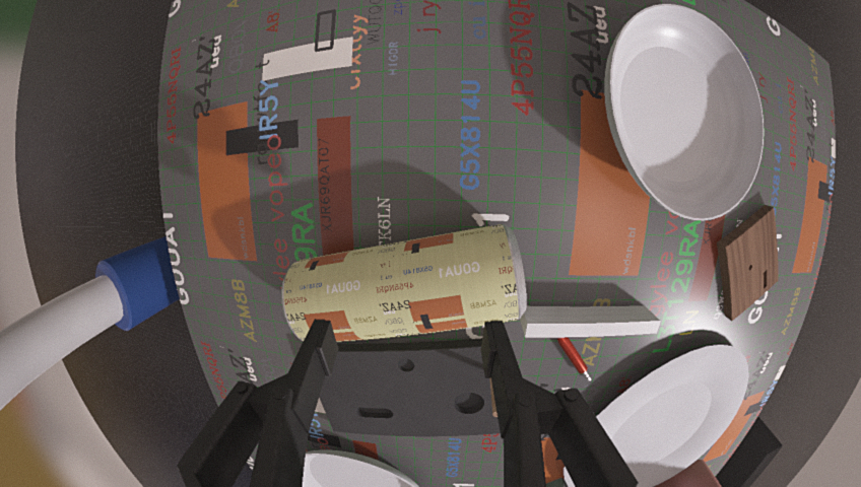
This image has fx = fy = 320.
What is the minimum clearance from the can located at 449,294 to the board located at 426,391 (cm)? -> 2.5
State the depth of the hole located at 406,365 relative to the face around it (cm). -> 0.4
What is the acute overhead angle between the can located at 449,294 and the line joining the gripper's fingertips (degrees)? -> 11
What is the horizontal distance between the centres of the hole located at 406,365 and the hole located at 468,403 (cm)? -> 5.8
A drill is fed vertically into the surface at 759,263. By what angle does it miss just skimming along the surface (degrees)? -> 90
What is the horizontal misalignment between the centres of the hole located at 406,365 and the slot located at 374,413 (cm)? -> 6.1
